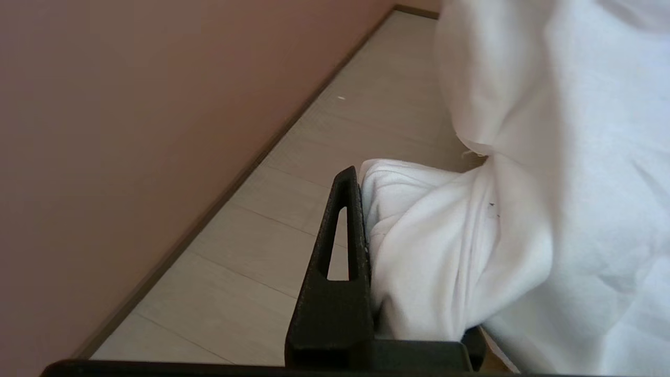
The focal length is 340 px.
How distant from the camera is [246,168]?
108.3 cm

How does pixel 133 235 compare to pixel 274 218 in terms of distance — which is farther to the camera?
pixel 274 218

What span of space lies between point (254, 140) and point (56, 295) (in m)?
0.632

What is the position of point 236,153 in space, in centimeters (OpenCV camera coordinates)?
(-30.3, -11.7, 100.5)

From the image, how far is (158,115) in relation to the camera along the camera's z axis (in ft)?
2.255

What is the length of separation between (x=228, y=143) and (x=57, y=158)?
0.449 meters

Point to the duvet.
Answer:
(434, 251)

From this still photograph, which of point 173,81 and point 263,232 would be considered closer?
point 173,81

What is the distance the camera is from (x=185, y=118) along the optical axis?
0.761 metres

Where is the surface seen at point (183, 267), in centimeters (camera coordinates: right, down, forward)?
(-41.3, 20.1, 90.2)

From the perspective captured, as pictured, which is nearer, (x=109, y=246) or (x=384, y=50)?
(x=109, y=246)

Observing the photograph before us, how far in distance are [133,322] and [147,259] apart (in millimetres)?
152

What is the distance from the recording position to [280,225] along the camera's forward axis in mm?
1016

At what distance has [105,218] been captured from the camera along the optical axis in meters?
0.656

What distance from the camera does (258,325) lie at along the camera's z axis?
2.689 ft

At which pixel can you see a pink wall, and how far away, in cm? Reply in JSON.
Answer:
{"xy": [131, 131], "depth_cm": 64.1}

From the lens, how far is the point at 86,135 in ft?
1.839

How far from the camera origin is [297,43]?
110.4cm

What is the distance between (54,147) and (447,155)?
115.4 centimetres
